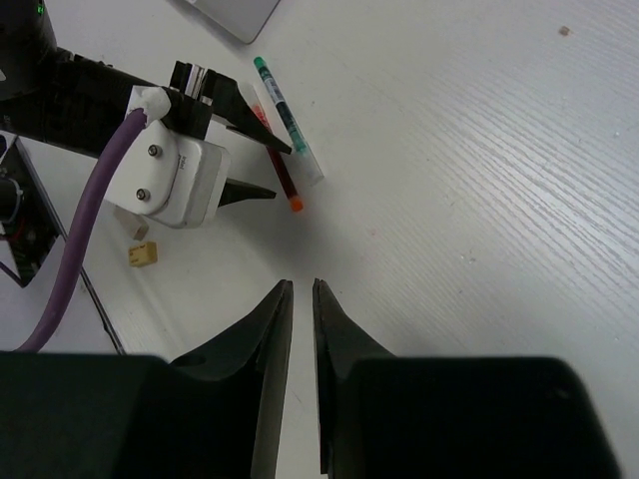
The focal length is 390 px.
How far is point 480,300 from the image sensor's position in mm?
260

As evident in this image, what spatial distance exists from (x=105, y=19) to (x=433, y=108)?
0.484 metres

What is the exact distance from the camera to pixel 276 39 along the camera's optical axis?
0.367 m

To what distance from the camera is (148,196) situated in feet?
0.613

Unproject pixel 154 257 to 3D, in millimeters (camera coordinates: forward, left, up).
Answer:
(423, 180, -14)

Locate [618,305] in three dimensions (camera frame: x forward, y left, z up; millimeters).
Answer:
(223, -172, -35)

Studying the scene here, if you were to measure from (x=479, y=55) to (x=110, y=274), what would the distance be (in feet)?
1.461

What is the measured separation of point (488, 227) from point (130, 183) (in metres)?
0.219

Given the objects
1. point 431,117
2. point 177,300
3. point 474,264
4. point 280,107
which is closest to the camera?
point 474,264

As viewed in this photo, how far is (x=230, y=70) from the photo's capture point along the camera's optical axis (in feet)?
1.291

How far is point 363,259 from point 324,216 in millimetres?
51

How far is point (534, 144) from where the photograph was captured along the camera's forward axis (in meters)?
0.251

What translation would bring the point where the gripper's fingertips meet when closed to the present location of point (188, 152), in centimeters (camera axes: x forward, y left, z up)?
(2.7, 5.3, 5.9)

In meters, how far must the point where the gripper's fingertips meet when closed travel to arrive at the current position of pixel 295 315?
0.187

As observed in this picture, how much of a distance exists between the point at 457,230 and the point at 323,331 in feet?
0.662

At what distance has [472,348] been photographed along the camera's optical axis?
0.260 meters

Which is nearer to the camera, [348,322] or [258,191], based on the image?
[348,322]

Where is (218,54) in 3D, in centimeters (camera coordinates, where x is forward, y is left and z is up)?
(40.3, 10.6, 19.9)

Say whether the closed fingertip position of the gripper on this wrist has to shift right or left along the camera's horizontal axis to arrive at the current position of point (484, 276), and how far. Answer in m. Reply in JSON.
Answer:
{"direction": "right", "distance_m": 0.116}

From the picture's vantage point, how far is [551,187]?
24.4 centimetres

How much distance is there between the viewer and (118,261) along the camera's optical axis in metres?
0.460

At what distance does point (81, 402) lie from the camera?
0.104 feet

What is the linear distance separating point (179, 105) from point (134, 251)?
27.3cm

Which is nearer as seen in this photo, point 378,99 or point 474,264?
point 474,264

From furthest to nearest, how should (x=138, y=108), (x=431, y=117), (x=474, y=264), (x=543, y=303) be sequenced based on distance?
(x=431, y=117) → (x=474, y=264) → (x=543, y=303) → (x=138, y=108)

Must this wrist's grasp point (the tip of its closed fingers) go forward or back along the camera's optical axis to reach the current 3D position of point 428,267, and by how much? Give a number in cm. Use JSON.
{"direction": "forward", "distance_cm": 12.9}

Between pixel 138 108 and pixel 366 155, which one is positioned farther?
pixel 366 155
